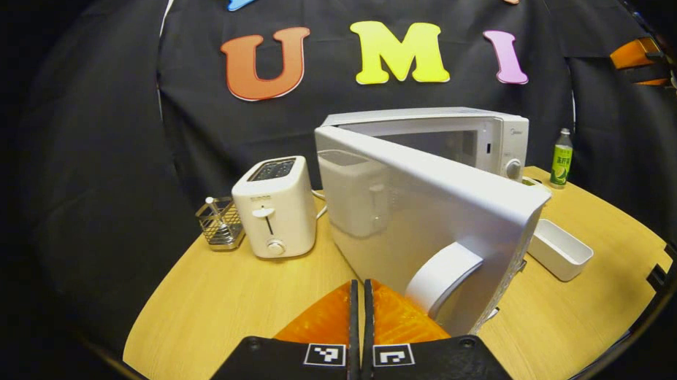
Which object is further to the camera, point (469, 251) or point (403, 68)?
point (403, 68)

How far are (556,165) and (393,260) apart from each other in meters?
0.65

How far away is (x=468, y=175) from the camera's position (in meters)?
0.12

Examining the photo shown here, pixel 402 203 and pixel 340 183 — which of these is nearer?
pixel 402 203

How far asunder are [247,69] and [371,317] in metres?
0.81

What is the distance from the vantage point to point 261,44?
609 mm

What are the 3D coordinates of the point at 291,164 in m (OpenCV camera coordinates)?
(-0.096, -0.058, 0.466)

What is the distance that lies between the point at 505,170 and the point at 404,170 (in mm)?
351

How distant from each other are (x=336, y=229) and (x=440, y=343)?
0.32m

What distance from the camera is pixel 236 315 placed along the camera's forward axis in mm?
273

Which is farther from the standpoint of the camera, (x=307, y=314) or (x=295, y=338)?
(x=307, y=314)

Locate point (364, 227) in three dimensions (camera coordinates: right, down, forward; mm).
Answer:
(28, 47, 249)

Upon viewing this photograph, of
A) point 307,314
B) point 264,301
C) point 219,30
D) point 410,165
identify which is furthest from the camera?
point 219,30

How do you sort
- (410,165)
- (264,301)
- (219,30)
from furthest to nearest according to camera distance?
(219,30), (264,301), (410,165)

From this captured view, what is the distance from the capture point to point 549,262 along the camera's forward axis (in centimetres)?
24.5

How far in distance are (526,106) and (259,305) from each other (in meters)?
1.16

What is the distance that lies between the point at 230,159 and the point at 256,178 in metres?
0.40

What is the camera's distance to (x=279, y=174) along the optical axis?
405mm

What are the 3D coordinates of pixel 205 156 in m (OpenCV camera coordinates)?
(-0.464, -0.125, 0.706)

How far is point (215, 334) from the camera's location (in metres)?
0.23

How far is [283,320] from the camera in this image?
268 mm

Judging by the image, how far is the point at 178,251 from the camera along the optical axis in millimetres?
652

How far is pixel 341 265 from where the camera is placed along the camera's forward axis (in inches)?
14.77
